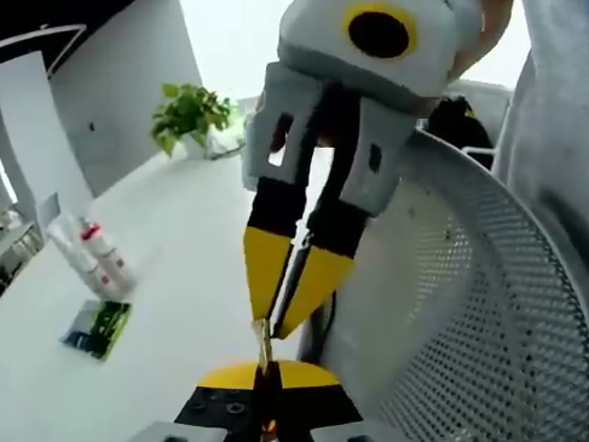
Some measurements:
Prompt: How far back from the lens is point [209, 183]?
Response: The camera sees point [209, 183] at a depth of 759 millimetres.

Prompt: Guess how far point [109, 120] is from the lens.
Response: The estimated depth of point [109, 120] from the camera is 2398 millimetres.

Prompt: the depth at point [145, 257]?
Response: Point [145, 257] is at a depth of 473 millimetres.

